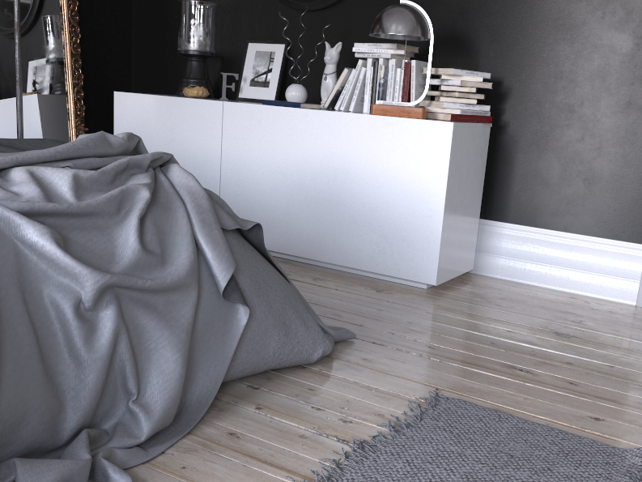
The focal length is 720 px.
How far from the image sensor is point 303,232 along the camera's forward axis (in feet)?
13.6

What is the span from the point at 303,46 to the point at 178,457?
3.39m

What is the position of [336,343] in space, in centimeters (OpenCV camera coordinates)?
(6, 41, 288)

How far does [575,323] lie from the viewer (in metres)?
3.38

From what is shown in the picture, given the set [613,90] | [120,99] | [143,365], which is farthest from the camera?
[120,99]

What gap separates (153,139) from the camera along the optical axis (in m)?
4.66

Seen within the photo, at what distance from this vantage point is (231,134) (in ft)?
14.2

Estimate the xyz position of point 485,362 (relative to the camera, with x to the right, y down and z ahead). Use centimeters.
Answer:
(64, 48, 278)

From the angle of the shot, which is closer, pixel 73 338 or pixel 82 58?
pixel 73 338

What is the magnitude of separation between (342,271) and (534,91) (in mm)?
1459

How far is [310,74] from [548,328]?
237 cm

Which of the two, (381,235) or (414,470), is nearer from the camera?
(414,470)

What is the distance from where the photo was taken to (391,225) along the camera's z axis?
382 cm

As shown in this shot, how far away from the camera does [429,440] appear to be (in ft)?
6.84

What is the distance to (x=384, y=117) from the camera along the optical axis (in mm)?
3759

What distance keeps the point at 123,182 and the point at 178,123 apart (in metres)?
2.30

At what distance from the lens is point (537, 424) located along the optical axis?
2242 mm

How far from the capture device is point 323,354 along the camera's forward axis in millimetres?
2621

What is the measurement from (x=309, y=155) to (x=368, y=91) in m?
0.52

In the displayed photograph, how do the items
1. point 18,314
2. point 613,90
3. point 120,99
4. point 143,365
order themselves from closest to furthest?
point 18,314
point 143,365
point 613,90
point 120,99

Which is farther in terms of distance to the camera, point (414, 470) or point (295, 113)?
point (295, 113)

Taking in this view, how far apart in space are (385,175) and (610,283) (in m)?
1.35

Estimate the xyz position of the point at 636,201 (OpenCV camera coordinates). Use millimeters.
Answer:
(1669, -210, 3758)
